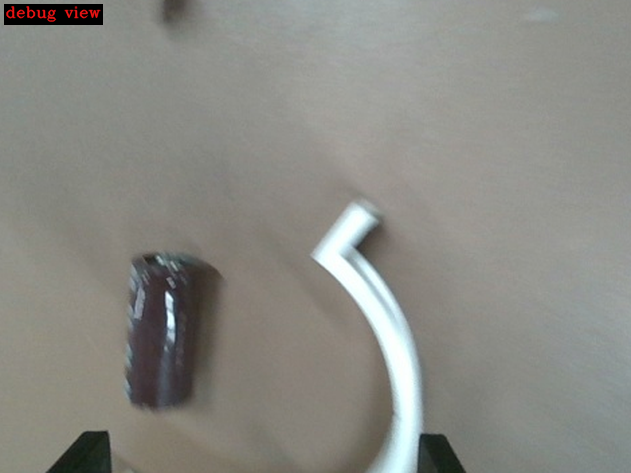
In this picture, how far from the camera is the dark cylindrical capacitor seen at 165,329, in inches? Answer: 8.2 in.
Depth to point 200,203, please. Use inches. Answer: 8.8 in.
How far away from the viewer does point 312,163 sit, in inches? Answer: 8.3 in.
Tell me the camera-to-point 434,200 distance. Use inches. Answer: 8.1 in.
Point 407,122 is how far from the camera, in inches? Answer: 8.0 in.
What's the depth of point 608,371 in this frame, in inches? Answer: 7.9 in.
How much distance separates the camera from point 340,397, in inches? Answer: 8.8 in.
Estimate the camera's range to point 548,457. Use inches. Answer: 8.2 in.
